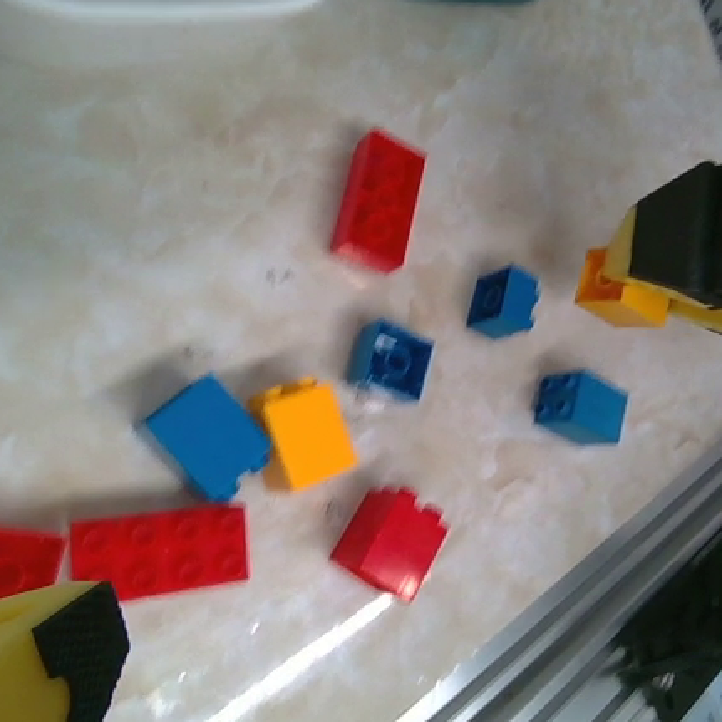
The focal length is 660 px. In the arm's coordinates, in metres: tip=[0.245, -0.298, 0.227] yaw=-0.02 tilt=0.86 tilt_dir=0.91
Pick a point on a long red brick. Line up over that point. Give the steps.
Long red brick: at (158, 546)
Where the gripper would land: (156, 549)
Offset right in the image ≈ 0.001 m
Offset up in the image ≈ 0.001 m
Image right, in the arm's axes = (cos(yaw), sin(yaw)) = (cos(-0.02), sin(-0.02)) = (1.000, -0.020)
Image up, in the arm's axes = (-sin(yaw), cos(yaw)) = (0.020, 1.000)
Move = offset right × image right + offset up × image up = 0.001 × (1.000, -0.020) + 0.001 × (0.020, 1.000) = (0.001, 0.001) m
New position = tip + move = (0.245, -0.298) + (0.001, 0.001) = (0.246, -0.297) m
Distance to move = √(0.001² + 0.001²) = 0.001 m
Lined up already (within 0.02 m)? 0.001 < 0.02, so yes
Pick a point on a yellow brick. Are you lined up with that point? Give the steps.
Yellow brick: at (304, 434)
Where the gripper would land: (156, 549)
Offset right in the image ≈ 0.051 m
Offset up in the image ≈ 0.046 m
Image right, in the arm's axes = (cos(yaw), sin(yaw)) = (cos(-0.02), sin(-0.02)) = (1.000, -0.020)
Image up, in the arm's axes = (-sin(yaw), cos(yaw)) = (0.020, 1.000)
Move = offset right × image right + offset up × image up = 0.051 × (1.000, -0.020) + 0.046 × (0.020, 1.000) = (0.052, 0.045) m
New position = tip + move = (0.245, -0.298) + (0.052, 0.045) = (0.297, -0.253) m
Distance to move = √(0.052² + 0.045²) = 0.069 m
Lined up (within 0.02 m)? 0.069 ≥ 0.02, so no
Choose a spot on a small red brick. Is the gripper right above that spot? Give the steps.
Small red brick: at (389, 541)
Where the gripper would land: (156, 549)
Offset right in the image ≈ 0.093 m
Offset up in the image ≈ 0.002 m
Image right, in the arm's axes = (cos(yaw), sin(yaw)) = (cos(-0.02), sin(-0.02)) = (1.000, -0.020)
Image up, in the arm's axes = (-sin(yaw), cos(yaw)) = (0.020, 1.000)
Move = offset right × image right + offset up × image up = 0.093 × (1.000, -0.020) + 0.002 × (0.020, 1.000) = (0.093, 0.000) m
New position = tip + move = (0.245, -0.298) + (0.093, 0.000) = (0.338, -0.298) m
Distance to move = √(0.093² + 0.000²) = 0.093 m
Lined up (within 0.02 m)? 0.093 ≥ 0.02, so no
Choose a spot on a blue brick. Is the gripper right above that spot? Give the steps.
Blue brick: at (208, 434)
Where the gripper would land: (156, 549)
Offset right in the image ≈ 0.012 m
Offset up in the image ≈ 0.043 m
Image right, in the arm's axes = (cos(yaw), sin(yaw)) = (cos(-0.02), sin(-0.02)) = (1.000, -0.020)
Image up, in the arm's axes = (-sin(yaw), cos(yaw)) = (0.020, 1.000)
Move = offset right × image right + offset up × image up = 0.012 × (1.000, -0.020) + 0.043 × (0.020, 1.000) = (0.013, 0.043) m
New position = tip + move = (0.245, -0.298) + (0.013, 0.043) = (0.258, -0.255) m
Distance to move = √(0.013² + 0.043²) = 0.045 m
Lined up (within 0.02 m)? 0.045 ≥ 0.02, so no
